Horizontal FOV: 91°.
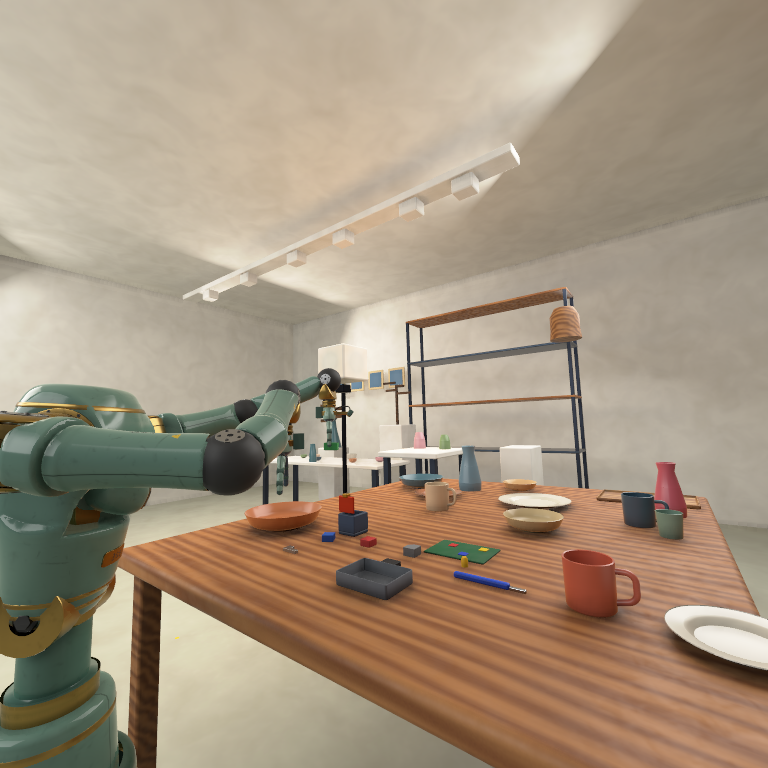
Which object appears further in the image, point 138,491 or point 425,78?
point 425,78

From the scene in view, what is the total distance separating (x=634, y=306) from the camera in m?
4.651

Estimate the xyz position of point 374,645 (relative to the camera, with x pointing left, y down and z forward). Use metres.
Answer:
(0.015, 0.413, 0.597)

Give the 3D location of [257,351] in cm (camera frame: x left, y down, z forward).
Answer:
(259.2, -66.6, 774.5)

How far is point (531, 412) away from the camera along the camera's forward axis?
530.1 centimetres

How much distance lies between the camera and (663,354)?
14.584 ft

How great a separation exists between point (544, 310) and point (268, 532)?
198.79 inches

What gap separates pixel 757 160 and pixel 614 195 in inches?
44.04

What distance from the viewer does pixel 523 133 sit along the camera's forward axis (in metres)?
3.031

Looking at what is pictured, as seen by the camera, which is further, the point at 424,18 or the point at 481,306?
the point at 481,306

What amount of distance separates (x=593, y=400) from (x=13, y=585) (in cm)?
537.9

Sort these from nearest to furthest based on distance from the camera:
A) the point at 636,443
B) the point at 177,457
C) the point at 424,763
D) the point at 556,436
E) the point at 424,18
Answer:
the point at 177,457, the point at 424,763, the point at 424,18, the point at 636,443, the point at 556,436

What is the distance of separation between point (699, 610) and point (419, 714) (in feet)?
1.685

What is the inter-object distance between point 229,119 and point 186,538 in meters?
2.981

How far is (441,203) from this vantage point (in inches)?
156.23

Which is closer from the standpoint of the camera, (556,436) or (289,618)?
(289,618)

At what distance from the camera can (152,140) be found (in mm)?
2993

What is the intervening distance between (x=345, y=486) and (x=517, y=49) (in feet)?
10.790

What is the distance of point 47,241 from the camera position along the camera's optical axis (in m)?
4.520

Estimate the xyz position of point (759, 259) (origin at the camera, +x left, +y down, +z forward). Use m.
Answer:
(-3.979, -1.319, 4.005)

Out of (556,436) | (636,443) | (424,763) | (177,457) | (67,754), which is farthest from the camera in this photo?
(556,436)

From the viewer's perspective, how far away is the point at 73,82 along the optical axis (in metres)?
2.478

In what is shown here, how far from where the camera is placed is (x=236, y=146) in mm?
3082
